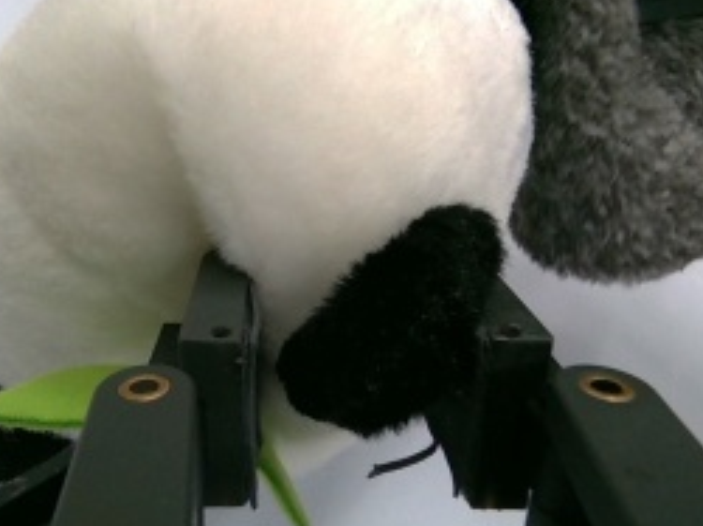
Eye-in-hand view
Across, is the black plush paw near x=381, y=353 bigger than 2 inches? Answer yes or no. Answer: No
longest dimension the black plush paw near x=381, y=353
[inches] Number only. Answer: 1.4
